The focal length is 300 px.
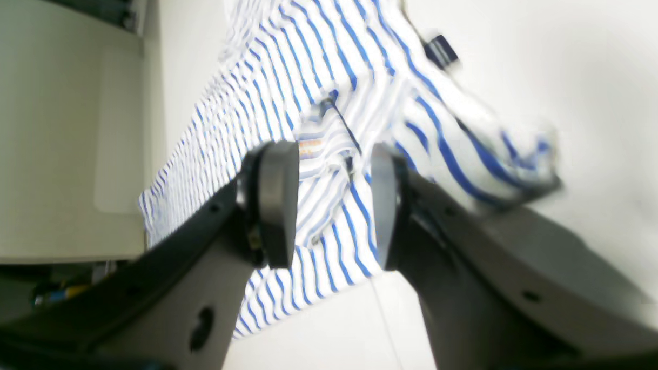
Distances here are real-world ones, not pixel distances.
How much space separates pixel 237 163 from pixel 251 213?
333 mm

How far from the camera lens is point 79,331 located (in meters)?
0.046

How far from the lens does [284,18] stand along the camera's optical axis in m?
0.352

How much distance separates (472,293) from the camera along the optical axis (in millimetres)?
62

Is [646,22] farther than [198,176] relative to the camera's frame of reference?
No

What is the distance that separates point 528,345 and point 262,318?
0.325m

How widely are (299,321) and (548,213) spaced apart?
22.9 centimetres

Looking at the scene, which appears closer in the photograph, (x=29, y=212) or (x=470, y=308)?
(x=470, y=308)

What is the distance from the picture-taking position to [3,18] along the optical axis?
684 millimetres

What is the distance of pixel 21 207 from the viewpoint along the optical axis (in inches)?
22.28

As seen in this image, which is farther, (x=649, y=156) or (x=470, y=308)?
(x=649, y=156)

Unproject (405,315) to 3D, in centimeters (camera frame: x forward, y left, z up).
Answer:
(20.8, -5.4, -9.2)

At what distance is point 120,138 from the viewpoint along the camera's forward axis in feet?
2.496

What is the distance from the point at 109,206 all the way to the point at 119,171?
0.310ft

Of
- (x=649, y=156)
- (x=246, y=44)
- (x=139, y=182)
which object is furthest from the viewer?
(x=139, y=182)

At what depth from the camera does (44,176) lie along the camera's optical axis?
0.612 m

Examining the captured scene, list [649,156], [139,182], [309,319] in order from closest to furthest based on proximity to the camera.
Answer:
[649,156] → [309,319] → [139,182]

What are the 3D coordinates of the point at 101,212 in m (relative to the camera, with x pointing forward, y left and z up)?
(0.662, 0.508, -0.062)

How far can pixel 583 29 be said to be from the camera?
153mm

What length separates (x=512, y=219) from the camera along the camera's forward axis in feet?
0.549

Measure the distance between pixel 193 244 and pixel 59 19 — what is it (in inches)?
42.49

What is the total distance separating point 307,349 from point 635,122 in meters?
0.282

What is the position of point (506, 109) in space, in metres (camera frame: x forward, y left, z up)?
(0.176, -0.106, 0.045)
